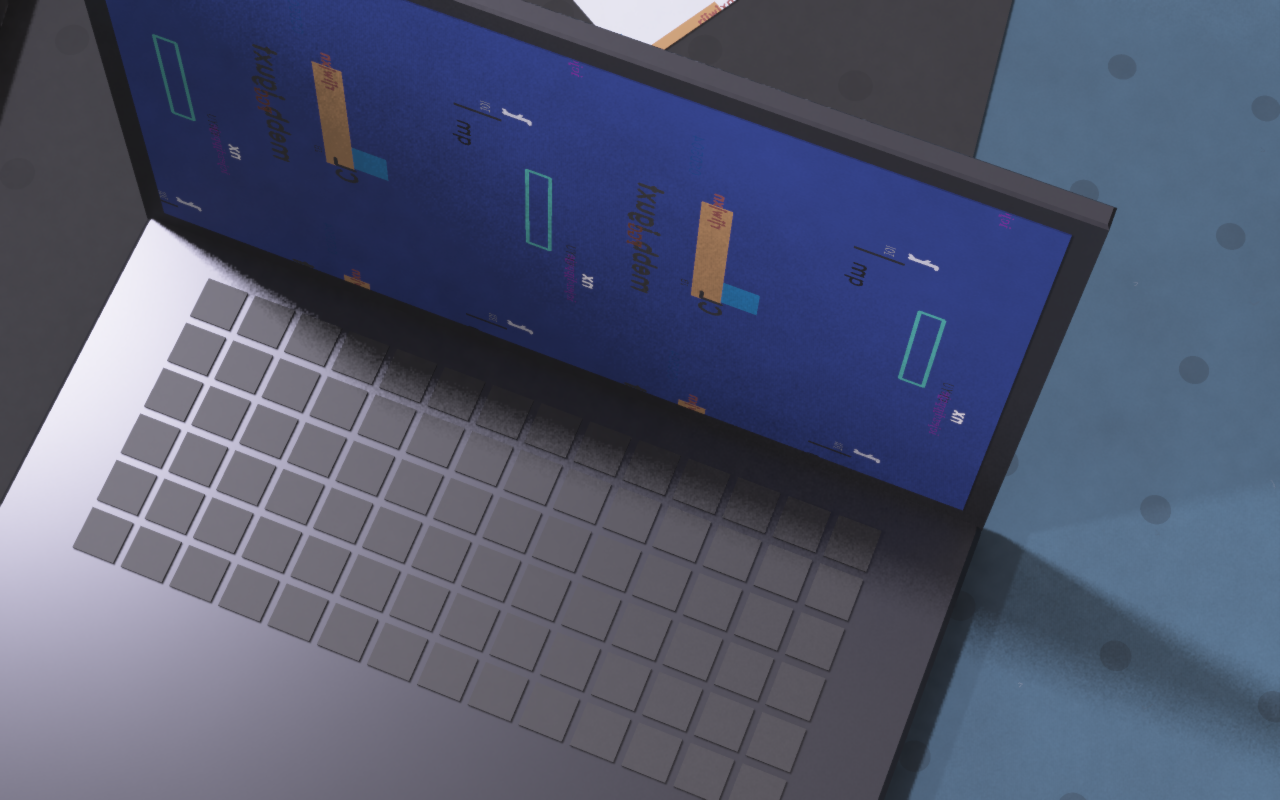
Has the laptop located at (512,421) got more than 50 centimetres of space between it and the camera?
Yep
Has the point at (190,491) got more than 40 centimetres of space between it and the camera?
Yep
Has the point at (621,576) got more than 200 centimetres of space between it and the camera?
Nope
Has the point at (259,772) got more than 100 centimetres of space between it and the camera?
Nope
Has the point at (650,86) got more than 130 centimetres of space between it and the camera?
Nope
Has the point at (269,291) got more than 100 centimetres of space between it and the camera?
Nope
